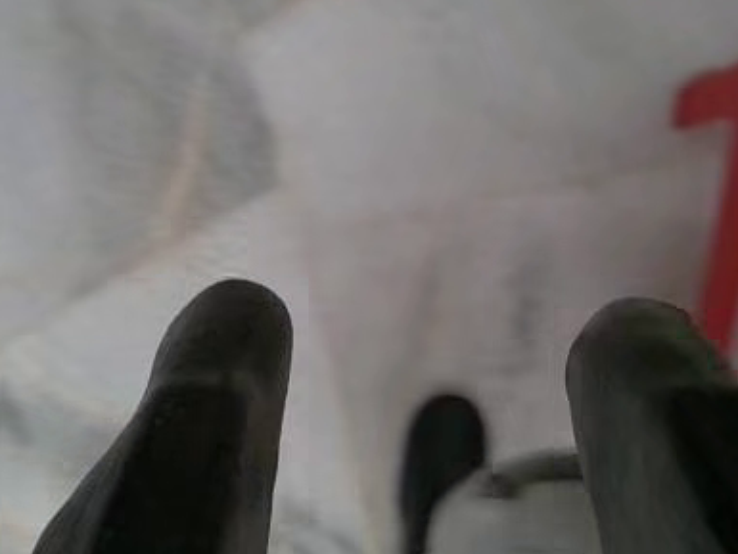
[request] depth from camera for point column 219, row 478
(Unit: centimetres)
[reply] The camera is separated from point column 219, row 478 by 6.2 centimetres.
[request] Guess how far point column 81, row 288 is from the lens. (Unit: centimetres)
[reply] Point column 81, row 288 lies at roughly 65.6 centimetres from the camera.
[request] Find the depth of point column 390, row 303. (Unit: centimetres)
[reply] Along the camera's viewing axis, point column 390, row 303 is 65.3 centimetres out.
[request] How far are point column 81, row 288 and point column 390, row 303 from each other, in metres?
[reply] The distance separating point column 81, row 288 and point column 390, row 303 is roughly 0.262 metres.
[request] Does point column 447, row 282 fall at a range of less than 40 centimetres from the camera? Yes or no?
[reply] No
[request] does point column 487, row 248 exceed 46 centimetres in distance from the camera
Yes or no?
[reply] Yes
